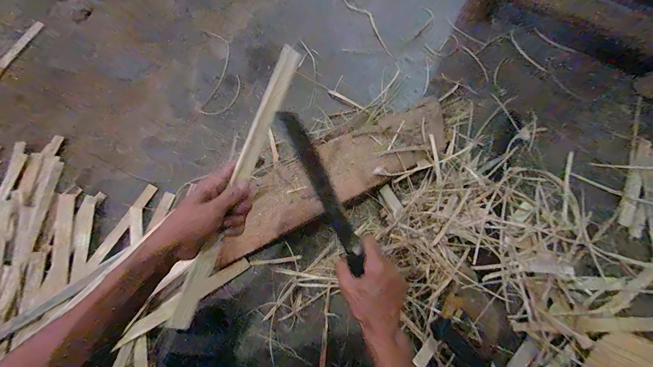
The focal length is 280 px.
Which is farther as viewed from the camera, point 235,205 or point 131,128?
point 131,128

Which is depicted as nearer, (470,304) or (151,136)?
(470,304)

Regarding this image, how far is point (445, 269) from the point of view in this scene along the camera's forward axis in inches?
19.94

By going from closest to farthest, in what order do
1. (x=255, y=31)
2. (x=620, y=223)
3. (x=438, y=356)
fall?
(x=438, y=356) → (x=620, y=223) → (x=255, y=31)

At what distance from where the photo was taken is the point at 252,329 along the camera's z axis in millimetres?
503

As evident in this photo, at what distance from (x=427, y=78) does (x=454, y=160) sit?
0.737ft

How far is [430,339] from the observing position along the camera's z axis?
1.611ft

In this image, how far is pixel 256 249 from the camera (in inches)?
21.17

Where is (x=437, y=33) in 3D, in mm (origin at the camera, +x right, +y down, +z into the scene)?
(276, -374, 694)

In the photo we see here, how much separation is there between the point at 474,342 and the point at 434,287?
0.366 feet

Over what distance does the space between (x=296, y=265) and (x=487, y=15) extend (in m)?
0.724

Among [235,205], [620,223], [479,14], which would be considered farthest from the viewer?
[479,14]

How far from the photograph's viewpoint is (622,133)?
1.997 ft

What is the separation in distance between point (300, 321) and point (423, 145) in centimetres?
40.9

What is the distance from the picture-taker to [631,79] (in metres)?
0.611

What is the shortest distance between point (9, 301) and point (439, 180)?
2.633 ft

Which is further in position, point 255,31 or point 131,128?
point 255,31

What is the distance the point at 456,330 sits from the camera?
0.493m

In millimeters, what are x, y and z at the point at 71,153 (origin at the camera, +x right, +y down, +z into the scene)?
(-533, -62, 582)

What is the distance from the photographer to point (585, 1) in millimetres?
595

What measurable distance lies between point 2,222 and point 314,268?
596 millimetres

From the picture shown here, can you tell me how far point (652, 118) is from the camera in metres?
0.597

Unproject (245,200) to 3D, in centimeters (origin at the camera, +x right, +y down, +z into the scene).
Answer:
(-10.5, 2.3, 36.1)
